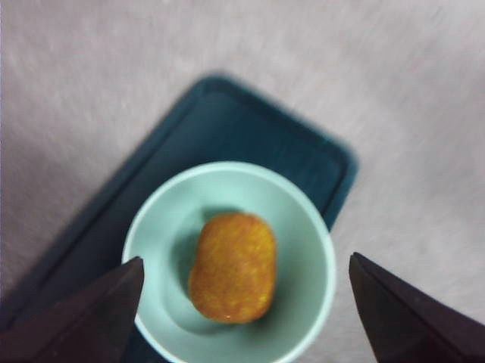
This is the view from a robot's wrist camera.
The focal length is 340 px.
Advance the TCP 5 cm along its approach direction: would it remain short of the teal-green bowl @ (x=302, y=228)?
yes
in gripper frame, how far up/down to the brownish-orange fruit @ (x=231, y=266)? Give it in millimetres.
50 mm down
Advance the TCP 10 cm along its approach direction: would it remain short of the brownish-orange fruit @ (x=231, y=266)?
no
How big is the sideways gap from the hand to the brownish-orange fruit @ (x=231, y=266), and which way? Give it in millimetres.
11 mm left
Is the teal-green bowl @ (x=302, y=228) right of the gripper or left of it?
right
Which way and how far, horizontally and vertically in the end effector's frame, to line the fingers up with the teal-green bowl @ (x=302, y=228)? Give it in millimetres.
35 mm right, 38 mm down
